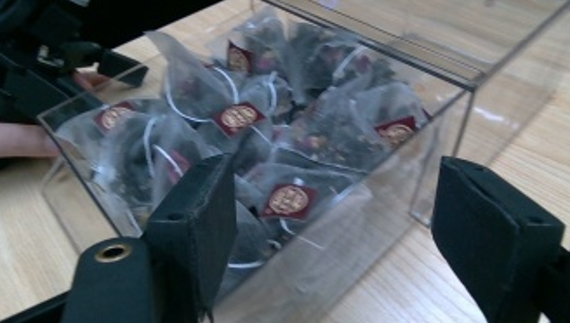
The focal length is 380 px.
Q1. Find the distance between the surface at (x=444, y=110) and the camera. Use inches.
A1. 6.3 inches

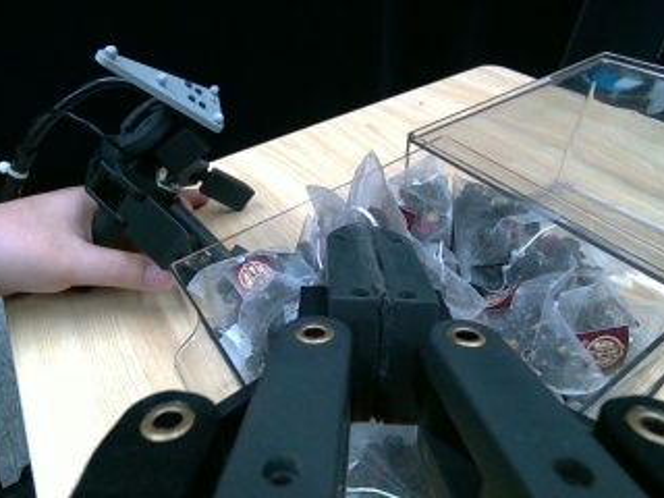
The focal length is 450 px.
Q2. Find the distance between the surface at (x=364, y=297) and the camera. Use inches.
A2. 3.3 inches

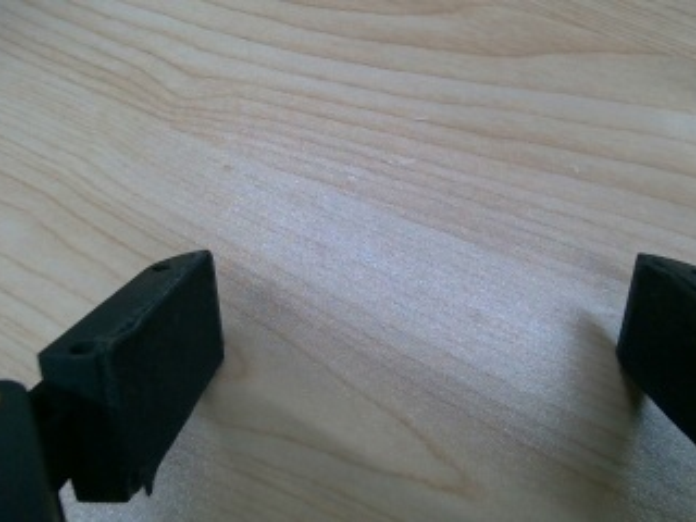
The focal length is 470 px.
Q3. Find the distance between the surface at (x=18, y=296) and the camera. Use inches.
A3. 4.3 inches

